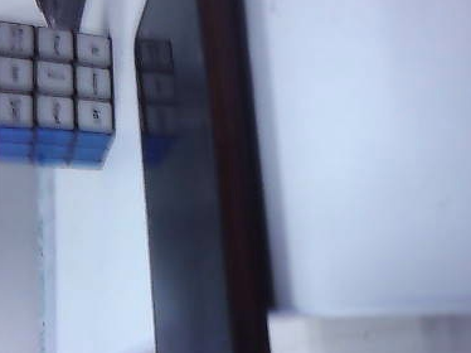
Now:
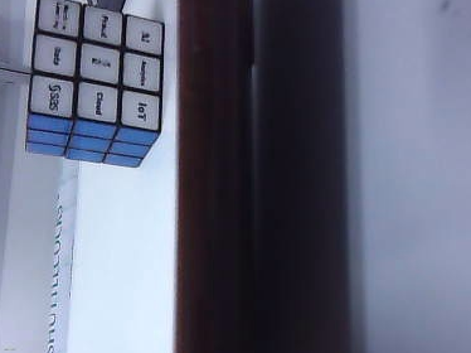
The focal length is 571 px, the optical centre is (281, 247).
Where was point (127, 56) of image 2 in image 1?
[79, 69]
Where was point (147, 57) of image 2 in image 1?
[98, 69]
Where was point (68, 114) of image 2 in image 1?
[30, 124]
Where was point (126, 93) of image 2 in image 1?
[81, 102]
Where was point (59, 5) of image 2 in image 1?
[14, 29]
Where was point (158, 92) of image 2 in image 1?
[109, 99]
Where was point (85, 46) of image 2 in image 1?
[40, 63]
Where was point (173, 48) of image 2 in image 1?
[118, 59]
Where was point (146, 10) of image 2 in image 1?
[97, 25]
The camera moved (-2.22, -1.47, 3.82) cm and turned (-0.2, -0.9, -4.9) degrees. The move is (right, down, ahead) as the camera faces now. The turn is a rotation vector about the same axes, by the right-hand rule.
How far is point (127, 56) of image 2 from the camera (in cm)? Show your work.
Same point in image 1: (79, 69)
Lens distortion: small
Corrected for the turn = (79, 69) rotated by (0.2, 0.9, 4.9) degrees = (105, 52)
Parallax in x = 105 - 127 = -22 px
Pixels from centre = 105 - 281 = -176 px
Depth = (focal length * move right - pixels from centre * move ahead) / parallax = (571 * (-2.22) - (-176) * 3.82) / (-22) = (-1267.62 - (-672.32)) / (-22) = -595.3 / (-22) = 27.1 cm
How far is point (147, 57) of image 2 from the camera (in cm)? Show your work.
Same point in image 1: (98, 69)
Lens distortion: small
Corrected for the turn = (98, 69) rotated by (0.2, 0.9, 4.9) degrees = (123, 53)
Parallax in x = 123 - 147 = -24 px
Pixels from centre = 123 - 281 = -158 px
Depth = (focal length * move right - pixels from centre * move ahead) / parallax = (571 * (-2.22) - (-158) * 3.82) / (-24) = (-1267.62 - (-603.56)) / (-24) = -664.06 / (-24) = 27.7 cm
